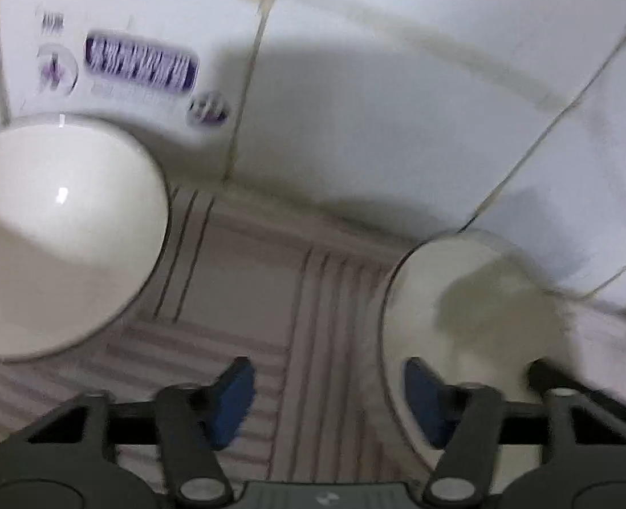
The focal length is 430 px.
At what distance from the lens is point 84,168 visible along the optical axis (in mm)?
168

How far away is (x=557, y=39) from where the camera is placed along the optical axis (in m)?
0.15

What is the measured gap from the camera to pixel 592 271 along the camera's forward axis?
272 millimetres

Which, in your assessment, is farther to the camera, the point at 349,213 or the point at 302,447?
the point at 349,213

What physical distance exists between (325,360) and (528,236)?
6.14 inches

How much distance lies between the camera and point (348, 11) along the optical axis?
0.15m

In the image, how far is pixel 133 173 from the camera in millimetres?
167

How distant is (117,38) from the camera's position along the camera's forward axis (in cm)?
16.8

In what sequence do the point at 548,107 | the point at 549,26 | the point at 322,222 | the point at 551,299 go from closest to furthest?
the point at 549,26, the point at 548,107, the point at 551,299, the point at 322,222

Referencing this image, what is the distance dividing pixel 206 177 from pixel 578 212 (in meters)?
0.23

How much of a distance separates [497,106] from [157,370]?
197 mm

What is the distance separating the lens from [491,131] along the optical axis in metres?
0.19

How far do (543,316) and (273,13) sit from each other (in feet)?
0.64

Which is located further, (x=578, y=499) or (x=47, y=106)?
(x=47, y=106)

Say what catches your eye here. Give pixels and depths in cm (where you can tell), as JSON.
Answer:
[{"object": "purple sticker", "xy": [139, 65], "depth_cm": 18.0}, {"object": "plate", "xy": [474, 314]}]

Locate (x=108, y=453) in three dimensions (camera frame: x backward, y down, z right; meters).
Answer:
(-0.068, 0.037, -0.039)

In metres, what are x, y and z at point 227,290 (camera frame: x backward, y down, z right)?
(-0.204, 0.017, -0.042)

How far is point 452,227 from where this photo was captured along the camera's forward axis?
25.4 centimetres
